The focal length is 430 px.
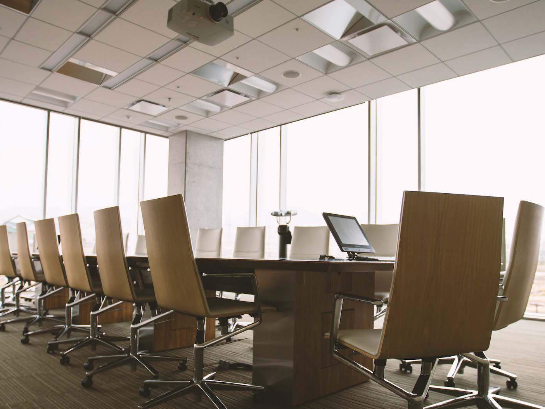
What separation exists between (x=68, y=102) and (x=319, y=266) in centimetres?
710

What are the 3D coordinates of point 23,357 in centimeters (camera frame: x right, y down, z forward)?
(-197, 121, 335)

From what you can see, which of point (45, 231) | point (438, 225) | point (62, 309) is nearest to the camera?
point (438, 225)

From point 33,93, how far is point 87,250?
304 centimetres

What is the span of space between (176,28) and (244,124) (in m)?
4.50

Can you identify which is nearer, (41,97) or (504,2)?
(504,2)

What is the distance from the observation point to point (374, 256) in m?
3.96

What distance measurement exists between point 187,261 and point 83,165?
7.28 meters

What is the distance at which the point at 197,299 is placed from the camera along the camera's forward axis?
213 cm

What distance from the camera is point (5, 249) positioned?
479 cm

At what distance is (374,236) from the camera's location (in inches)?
168

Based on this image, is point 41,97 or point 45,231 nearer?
point 45,231

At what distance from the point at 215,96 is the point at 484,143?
4244 millimetres

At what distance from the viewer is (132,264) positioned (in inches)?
116

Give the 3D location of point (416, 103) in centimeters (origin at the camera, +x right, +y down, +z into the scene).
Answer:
(225, -158, 680)

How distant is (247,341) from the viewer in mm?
4135

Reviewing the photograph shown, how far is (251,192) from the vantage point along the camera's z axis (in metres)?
9.33

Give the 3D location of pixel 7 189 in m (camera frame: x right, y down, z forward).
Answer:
(-4.77, -0.27, 7.70)

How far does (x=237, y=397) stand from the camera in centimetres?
254

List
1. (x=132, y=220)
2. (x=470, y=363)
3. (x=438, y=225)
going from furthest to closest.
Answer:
(x=132, y=220), (x=470, y=363), (x=438, y=225)

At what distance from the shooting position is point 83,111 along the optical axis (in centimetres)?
810

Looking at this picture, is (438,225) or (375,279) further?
(375,279)

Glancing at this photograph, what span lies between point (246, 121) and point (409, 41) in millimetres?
3906
